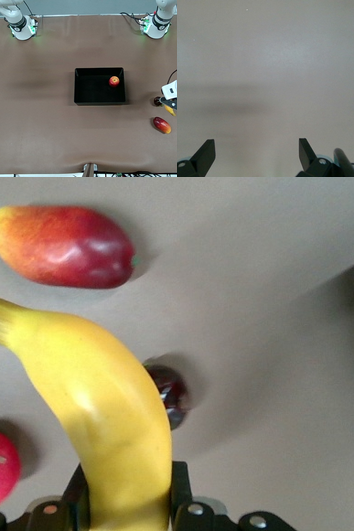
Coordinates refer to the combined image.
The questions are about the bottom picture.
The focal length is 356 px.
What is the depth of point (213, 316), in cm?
32.9
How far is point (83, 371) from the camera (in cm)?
12.1
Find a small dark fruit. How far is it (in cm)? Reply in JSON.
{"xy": [169, 392], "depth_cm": 30.5}
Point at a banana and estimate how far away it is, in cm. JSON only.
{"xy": [96, 410], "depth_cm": 12.1}
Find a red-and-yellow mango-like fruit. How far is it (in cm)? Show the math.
Position in the image: (64, 245)
Opposite edges: (59, 285), (65, 205)
Span in pixels = √((65 − 59)² + (285 − 205)²) = 80 px
Actual span ≈ 6.2 cm
Depth = focal length × actual span / span in pixels = 356 × 6.2 / 80 = 27.6 cm
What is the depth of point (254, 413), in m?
0.351
